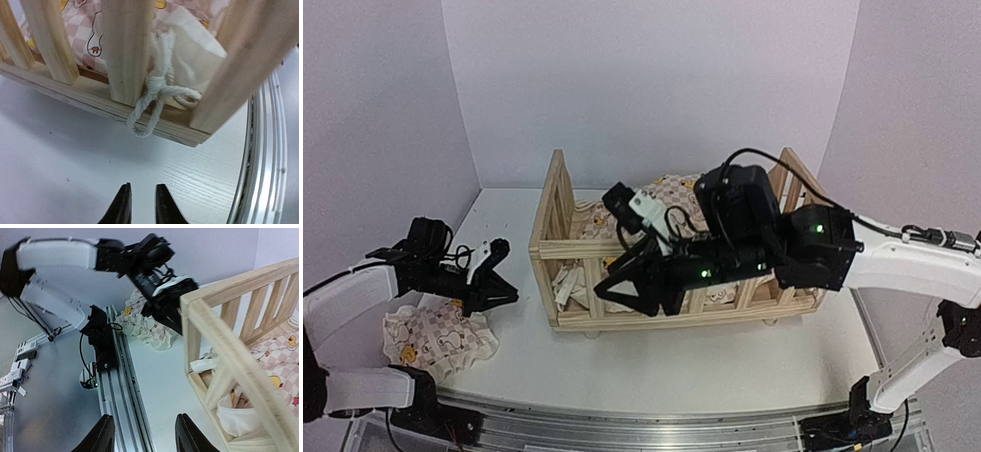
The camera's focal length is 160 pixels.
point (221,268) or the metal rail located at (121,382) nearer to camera The metal rail located at (121,382).
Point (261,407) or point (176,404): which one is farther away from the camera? Point (176,404).
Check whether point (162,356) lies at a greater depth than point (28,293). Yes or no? Yes.
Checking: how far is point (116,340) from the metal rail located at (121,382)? About 159 mm.
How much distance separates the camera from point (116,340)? About 554 mm.
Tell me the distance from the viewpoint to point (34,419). About 419 mm.
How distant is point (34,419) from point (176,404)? About 482 mm.
